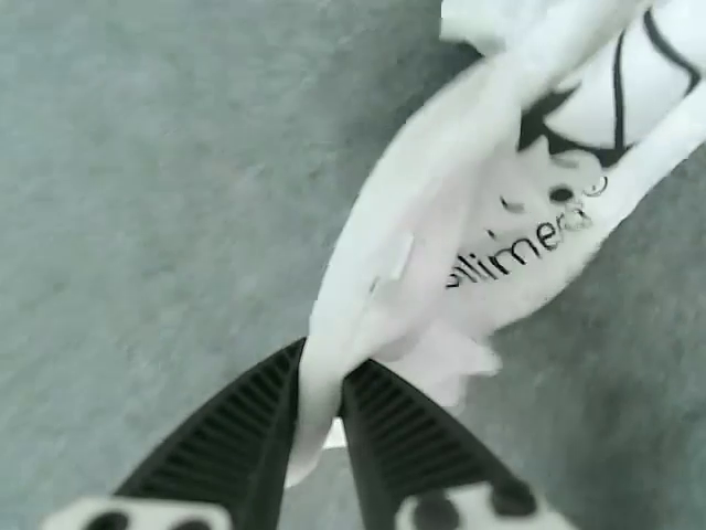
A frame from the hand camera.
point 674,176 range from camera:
24.2 cm
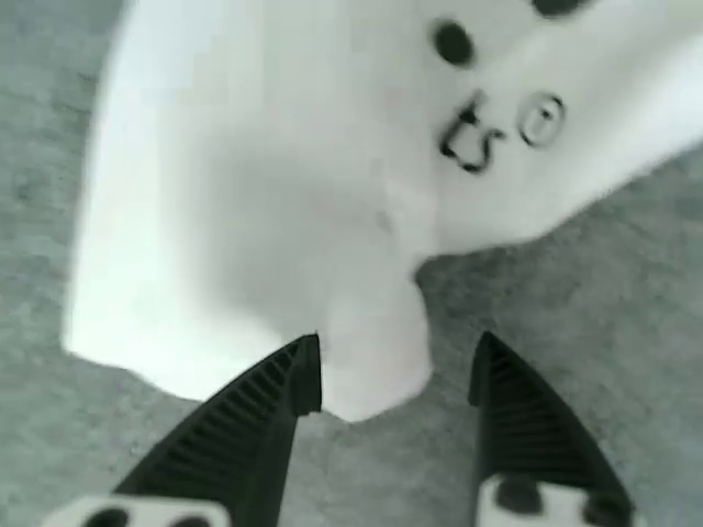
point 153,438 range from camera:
18.0 cm
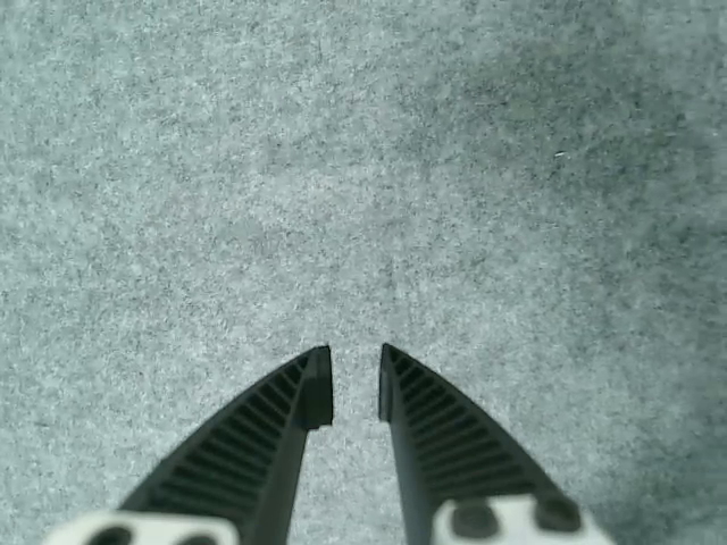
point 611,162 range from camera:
23.4 cm
